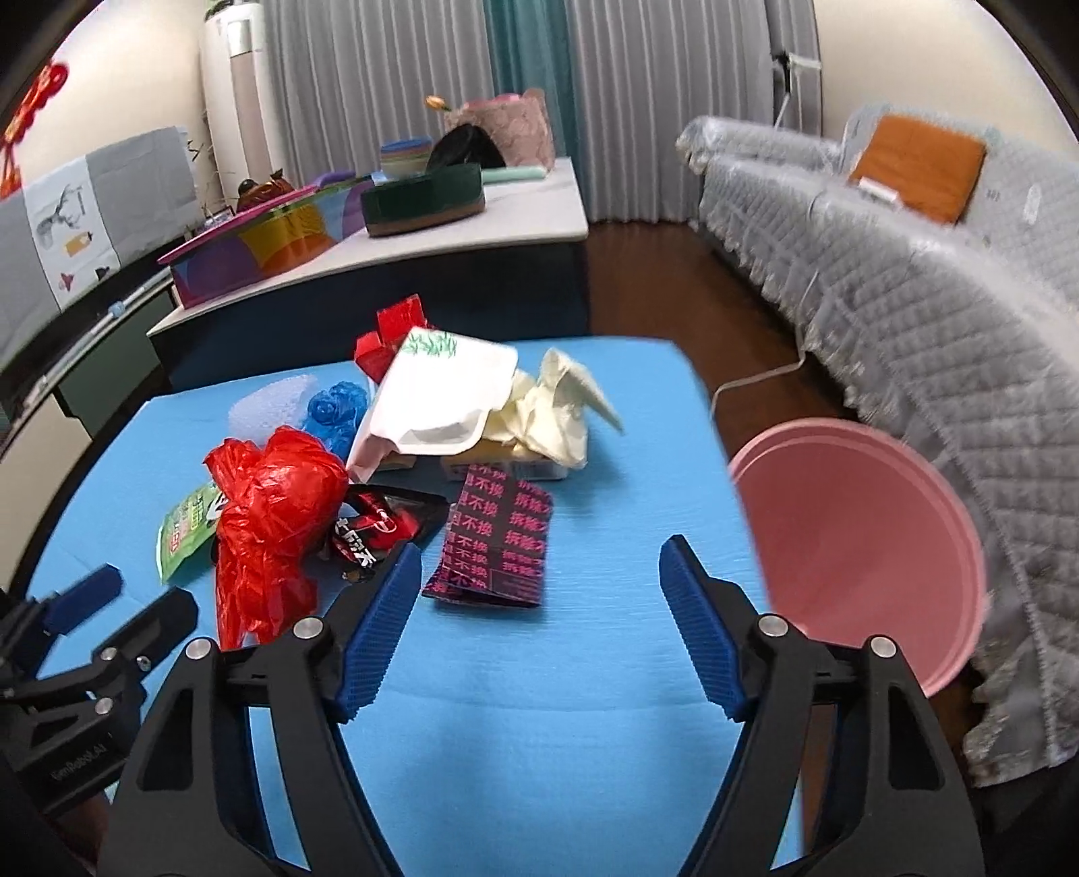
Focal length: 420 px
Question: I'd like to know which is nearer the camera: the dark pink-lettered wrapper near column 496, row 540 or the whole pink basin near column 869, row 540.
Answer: The dark pink-lettered wrapper, I think.

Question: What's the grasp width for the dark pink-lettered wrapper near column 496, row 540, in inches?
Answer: Roughly 2.1 in.

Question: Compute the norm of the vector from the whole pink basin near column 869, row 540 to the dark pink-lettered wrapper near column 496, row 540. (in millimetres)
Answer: It comes to 371 mm.

